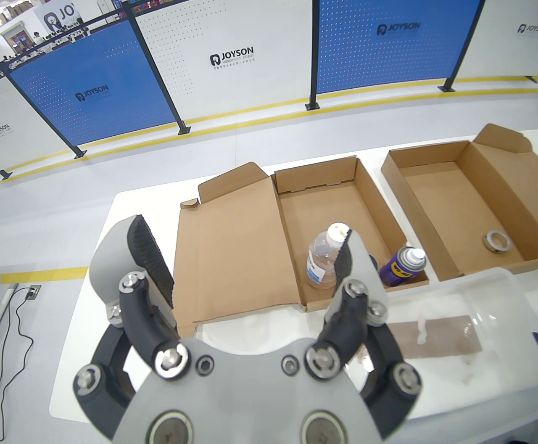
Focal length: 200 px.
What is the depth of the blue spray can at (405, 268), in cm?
30.0
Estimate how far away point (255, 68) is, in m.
1.886
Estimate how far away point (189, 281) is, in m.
0.442
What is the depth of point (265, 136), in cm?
204.1
